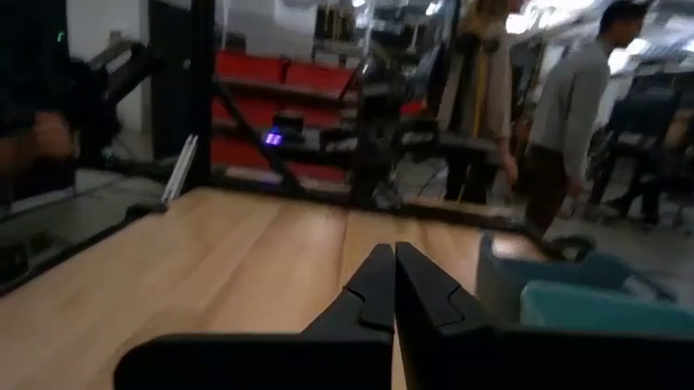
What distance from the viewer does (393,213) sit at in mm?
778

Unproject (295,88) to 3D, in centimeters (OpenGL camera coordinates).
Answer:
(-40.9, 81.2, -264.1)

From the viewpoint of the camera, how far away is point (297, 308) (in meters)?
0.407

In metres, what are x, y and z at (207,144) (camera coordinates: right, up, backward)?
(-0.303, 0.112, -0.751)

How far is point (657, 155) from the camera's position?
3.889 m

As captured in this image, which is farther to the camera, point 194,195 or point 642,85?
point 642,85

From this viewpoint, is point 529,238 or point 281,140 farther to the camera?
point 281,140

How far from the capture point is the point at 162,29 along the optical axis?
3286mm

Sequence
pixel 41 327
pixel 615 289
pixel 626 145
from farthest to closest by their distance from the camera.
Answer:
pixel 626 145, pixel 615 289, pixel 41 327

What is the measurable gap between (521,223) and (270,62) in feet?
7.724

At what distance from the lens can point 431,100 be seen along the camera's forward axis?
1.235m

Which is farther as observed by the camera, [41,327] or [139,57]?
[139,57]

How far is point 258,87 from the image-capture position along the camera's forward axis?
2650mm

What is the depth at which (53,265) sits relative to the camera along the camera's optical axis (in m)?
0.414

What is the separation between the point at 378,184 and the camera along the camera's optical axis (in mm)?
769

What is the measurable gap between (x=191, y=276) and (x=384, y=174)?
1.479ft

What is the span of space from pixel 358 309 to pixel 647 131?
5.102m

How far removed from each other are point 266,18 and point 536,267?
160.31 inches

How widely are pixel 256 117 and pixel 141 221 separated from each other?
2.326m

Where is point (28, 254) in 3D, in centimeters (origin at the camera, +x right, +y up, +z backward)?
(-34.6, -6.1, -37.7)

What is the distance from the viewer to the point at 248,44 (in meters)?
3.921

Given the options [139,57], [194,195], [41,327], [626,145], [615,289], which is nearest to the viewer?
[41,327]

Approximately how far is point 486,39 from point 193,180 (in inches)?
43.28
